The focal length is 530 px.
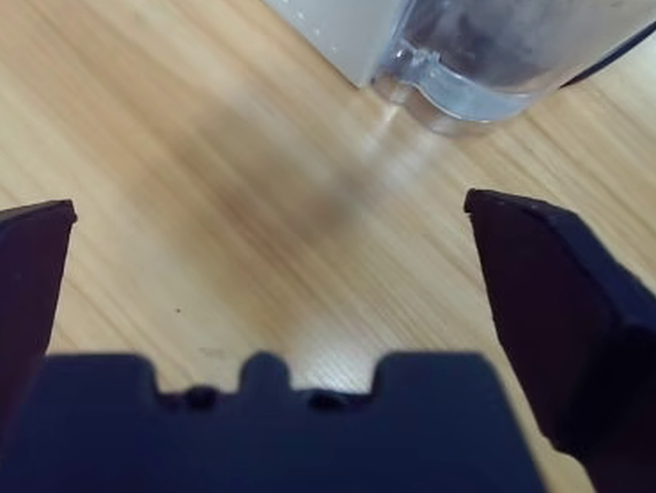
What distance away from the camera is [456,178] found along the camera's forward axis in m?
0.289

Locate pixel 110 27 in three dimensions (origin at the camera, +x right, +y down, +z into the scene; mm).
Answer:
(-121, -123, 279)

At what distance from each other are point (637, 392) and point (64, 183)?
10.60 inches

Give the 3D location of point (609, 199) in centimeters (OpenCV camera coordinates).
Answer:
(14.6, -2.5, 29.6)

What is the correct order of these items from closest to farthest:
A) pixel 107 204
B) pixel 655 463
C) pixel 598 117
1. pixel 655 463
2. pixel 107 204
3. pixel 598 117

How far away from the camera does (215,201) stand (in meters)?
0.276

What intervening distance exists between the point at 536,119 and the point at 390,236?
101 millimetres

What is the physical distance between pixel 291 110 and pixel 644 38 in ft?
0.646

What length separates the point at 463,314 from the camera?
283 millimetres

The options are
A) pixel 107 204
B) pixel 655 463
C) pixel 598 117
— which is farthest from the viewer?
pixel 598 117

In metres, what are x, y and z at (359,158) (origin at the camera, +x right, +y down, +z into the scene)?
(0.016, -0.047, 0.285)

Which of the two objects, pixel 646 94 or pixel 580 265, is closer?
pixel 580 265

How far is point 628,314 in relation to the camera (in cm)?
8.0

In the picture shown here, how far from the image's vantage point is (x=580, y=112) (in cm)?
29.8

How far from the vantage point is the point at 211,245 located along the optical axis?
0.273 meters

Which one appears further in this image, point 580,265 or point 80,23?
point 80,23

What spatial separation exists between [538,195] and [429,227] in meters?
0.060

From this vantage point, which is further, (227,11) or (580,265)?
(227,11)

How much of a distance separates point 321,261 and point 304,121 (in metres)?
0.077

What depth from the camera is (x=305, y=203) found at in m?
0.280

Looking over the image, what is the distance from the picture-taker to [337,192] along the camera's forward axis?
28.2 centimetres

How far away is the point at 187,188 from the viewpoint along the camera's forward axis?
275 mm

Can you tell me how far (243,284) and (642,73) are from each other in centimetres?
24.4
